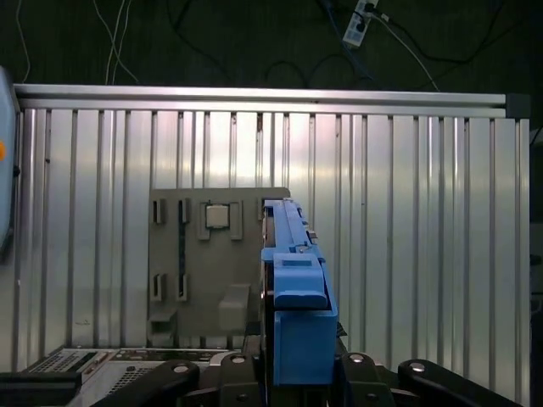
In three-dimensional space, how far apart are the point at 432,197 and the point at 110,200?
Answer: 19.2 inches
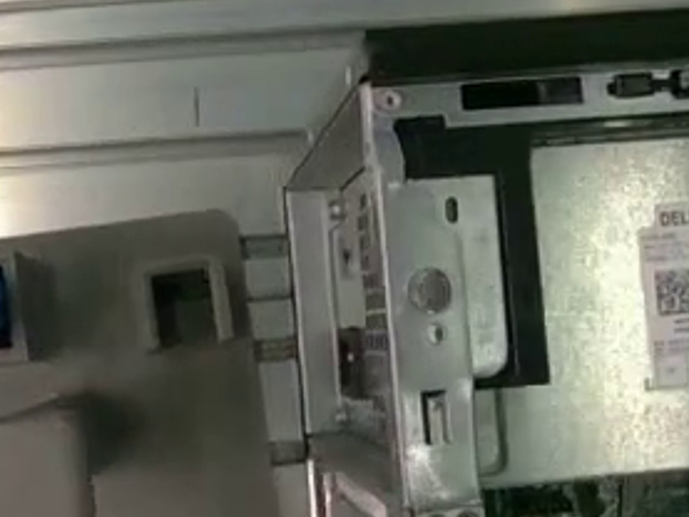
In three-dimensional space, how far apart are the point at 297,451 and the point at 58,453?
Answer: 6.4 inches
